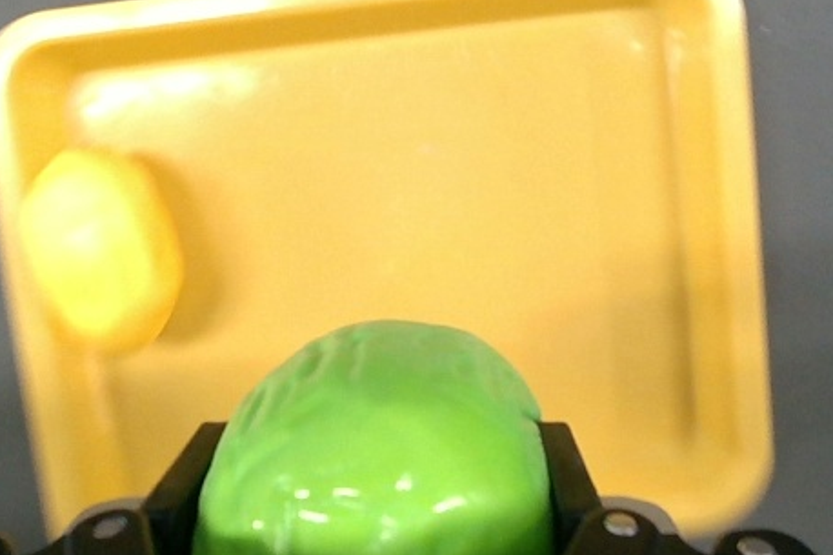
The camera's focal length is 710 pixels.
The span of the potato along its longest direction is 8.8 cm.
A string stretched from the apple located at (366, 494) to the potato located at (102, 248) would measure 21.4 cm.
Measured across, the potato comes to 6.2 cm.
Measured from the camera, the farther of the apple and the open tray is the open tray.
